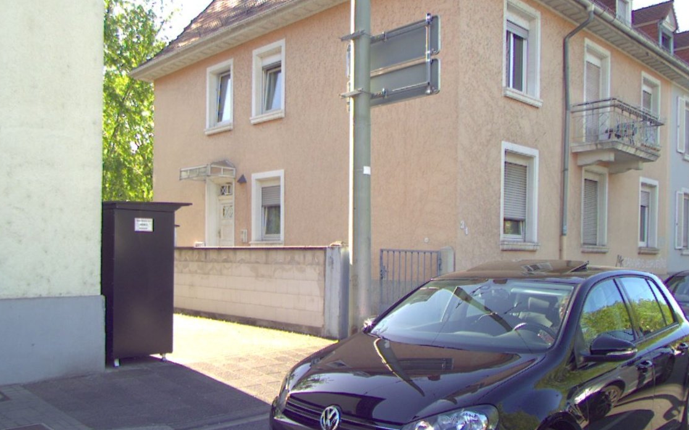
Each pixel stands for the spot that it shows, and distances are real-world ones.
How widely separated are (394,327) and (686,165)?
21830 millimetres

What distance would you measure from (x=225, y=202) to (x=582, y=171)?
9.72 meters

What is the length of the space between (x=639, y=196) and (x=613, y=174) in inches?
81.1

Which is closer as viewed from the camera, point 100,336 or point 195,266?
point 100,336

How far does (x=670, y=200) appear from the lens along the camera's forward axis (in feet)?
72.3

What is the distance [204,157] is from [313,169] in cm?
478

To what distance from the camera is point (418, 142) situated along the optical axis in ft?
43.6

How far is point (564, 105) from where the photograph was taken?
53.0ft

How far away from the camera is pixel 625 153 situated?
17.9 metres

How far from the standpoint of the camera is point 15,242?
20.0 feet

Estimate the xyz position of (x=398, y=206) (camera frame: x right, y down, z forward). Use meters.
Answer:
(1.11, -0.17, 13.58)

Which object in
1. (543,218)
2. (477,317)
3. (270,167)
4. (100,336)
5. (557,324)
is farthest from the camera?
(270,167)

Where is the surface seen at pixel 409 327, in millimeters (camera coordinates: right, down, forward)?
(480, 826, 4723)

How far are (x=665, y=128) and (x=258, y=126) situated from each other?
13.5 m

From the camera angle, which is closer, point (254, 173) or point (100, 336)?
point (100, 336)

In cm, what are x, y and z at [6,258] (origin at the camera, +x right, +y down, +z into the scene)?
(-356, 44, 603)

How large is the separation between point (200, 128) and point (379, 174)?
719cm

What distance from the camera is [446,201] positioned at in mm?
12849

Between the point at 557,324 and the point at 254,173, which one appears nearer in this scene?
the point at 557,324

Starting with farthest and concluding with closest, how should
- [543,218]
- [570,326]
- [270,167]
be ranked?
[270,167] > [543,218] > [570,326]

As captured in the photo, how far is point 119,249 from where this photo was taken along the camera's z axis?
23.2ft

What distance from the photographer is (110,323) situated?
23.1ft

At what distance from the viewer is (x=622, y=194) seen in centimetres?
1893
